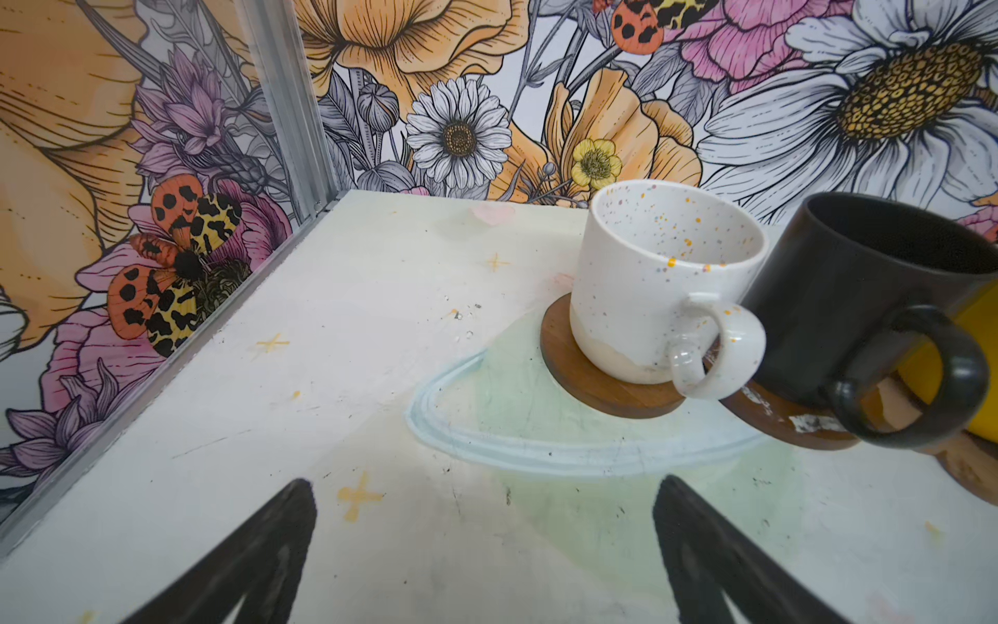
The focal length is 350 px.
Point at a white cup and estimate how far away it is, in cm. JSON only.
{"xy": [642, 263], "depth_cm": 16.4}
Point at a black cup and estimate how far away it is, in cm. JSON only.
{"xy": [871, 267], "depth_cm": 16.6}
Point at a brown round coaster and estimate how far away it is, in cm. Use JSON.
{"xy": [621, 399], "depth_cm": 21.7}
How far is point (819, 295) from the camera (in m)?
0.187
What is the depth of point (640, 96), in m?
0.374
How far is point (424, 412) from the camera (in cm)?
22.1
